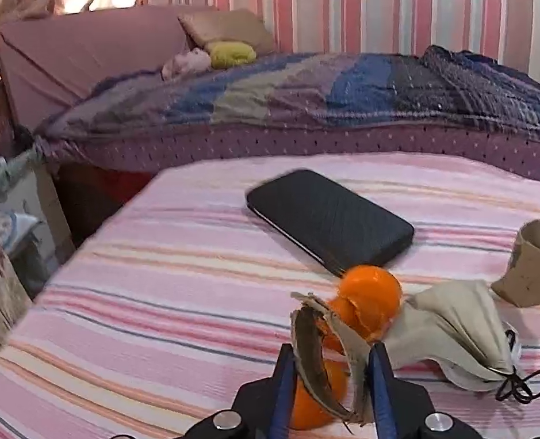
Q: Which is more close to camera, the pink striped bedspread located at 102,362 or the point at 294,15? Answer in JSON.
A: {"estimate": "pink striped bedspread located at 102,362"}
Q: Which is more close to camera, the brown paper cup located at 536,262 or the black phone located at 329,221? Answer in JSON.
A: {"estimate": "brown paper cup"}
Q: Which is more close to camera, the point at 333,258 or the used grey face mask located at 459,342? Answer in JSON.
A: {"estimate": "used grey face mask located at 459,342"}
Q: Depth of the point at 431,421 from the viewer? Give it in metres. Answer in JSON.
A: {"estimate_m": 0.063}
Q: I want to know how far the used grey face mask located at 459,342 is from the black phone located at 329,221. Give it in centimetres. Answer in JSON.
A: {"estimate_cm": 15.3}
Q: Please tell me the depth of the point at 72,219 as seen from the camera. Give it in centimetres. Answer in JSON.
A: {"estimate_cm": 131.7}
